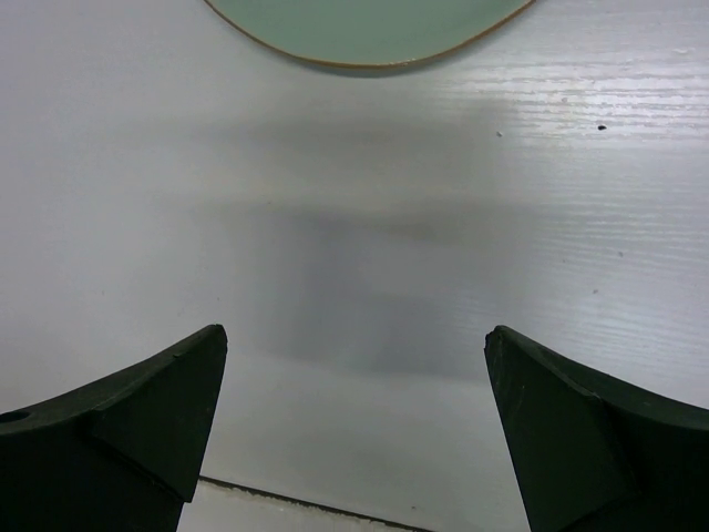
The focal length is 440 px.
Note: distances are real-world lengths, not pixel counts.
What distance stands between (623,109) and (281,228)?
0.164 m

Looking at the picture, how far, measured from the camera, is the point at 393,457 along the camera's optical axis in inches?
10.08

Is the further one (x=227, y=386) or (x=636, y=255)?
(x=227, y=386)

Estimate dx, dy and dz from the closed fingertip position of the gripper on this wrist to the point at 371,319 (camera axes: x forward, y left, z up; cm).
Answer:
(8.3, -0.8, -0.4)

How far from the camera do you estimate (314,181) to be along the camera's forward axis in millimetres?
218

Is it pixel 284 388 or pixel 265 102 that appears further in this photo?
pixel 284 388

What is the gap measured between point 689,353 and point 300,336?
0.629ft

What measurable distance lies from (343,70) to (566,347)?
16.9 cm

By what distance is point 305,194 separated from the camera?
221 millimetres

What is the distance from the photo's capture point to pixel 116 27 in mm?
219

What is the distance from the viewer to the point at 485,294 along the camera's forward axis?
0.212m

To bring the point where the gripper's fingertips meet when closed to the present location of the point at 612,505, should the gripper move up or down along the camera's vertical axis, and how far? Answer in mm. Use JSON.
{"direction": "down", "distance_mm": 20}

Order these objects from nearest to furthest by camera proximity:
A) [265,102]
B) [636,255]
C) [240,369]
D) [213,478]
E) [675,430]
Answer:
[675,430] < [636,255] < [265,102] < [240,369] < [213,478]

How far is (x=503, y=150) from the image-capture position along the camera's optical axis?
0.629 ft

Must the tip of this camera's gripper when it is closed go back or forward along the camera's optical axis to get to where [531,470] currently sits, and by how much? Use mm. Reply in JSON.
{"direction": "back", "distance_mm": 37}

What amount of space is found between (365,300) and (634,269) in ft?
0.415

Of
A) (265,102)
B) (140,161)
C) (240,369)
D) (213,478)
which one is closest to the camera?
(265,102)

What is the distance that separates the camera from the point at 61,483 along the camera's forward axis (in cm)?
6.7

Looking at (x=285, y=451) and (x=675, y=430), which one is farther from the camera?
(x=285, y=451)

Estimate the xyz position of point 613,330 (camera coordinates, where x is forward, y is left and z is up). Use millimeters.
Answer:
(203, -118, -28)

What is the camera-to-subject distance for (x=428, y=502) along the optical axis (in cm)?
26.0

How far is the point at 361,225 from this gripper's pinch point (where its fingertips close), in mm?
82

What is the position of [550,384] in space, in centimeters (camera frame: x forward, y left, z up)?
(10.0, -4.3, -2.6)

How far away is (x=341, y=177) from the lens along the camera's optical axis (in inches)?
8.41

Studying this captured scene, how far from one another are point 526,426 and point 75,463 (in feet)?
0.329

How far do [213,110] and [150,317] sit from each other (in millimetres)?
134

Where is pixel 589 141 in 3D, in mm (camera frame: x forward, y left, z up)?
(183, -96, 55)
